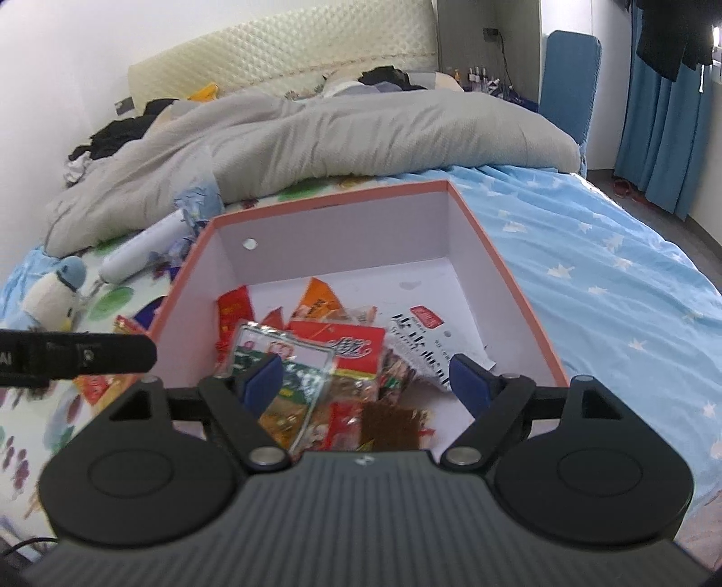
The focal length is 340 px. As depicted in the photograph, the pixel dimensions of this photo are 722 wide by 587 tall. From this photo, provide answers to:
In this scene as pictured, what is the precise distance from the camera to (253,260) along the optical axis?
0.441 meters

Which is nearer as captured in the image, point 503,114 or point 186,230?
point 186,230

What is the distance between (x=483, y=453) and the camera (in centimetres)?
5.6

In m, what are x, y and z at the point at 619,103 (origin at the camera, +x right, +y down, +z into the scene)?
(1.539, -1.069, 1.380)

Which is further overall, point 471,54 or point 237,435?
point 471,54

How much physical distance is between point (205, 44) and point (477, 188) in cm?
175.7

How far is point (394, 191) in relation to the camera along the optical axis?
15.51 inches

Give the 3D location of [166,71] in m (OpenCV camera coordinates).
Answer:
(-1.147, -1.198, 1.395)

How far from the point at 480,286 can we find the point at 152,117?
1.615 metres

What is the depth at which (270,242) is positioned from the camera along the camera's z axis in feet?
1.398

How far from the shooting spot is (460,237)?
0.372m

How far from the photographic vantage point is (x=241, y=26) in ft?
4.418

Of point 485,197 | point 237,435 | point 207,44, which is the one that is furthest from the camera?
point 207,44

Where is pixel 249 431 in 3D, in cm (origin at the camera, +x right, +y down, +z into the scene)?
(-2.5, 3.3, 6.4)

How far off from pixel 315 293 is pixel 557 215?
16.51 inches

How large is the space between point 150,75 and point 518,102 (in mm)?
2087

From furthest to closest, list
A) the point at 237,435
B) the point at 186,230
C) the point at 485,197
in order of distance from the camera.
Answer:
1. the point at 485,197
2. the point at 186,230
3. the point at 237,435

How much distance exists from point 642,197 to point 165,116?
2.578 m

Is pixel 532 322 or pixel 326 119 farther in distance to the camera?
pixel 326 119

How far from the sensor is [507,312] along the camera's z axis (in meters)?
0.256

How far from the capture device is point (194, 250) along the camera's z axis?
0.343m

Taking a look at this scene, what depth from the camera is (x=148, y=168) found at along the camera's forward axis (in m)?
0.664

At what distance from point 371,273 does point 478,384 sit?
355 millimetres
